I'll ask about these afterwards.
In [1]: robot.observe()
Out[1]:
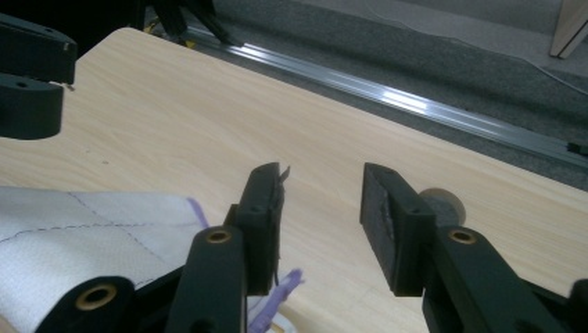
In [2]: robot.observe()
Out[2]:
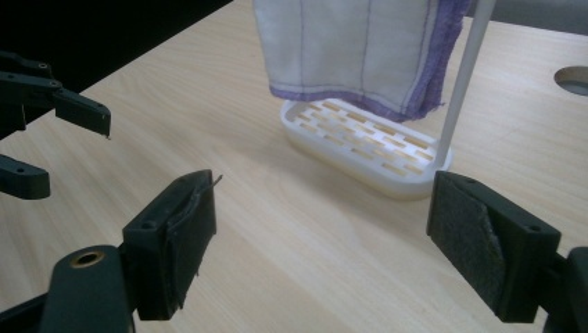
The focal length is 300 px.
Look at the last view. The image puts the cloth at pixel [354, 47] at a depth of 0.2 meters.
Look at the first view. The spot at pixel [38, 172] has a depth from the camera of 0.4 meters.
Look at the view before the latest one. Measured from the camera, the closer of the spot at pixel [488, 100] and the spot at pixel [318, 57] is the spot at pixel [488, 100].
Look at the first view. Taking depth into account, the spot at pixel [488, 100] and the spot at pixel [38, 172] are 1.3 meters apart.
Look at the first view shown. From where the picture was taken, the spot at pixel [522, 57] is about 1.2 meters away.
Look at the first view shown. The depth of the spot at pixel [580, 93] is 1.1 meters.
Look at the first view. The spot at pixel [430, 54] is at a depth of 1.3 meters.
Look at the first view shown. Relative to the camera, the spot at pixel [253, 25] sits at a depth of 1.5 meters.
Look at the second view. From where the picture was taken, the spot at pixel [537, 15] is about 1.4 meters away.
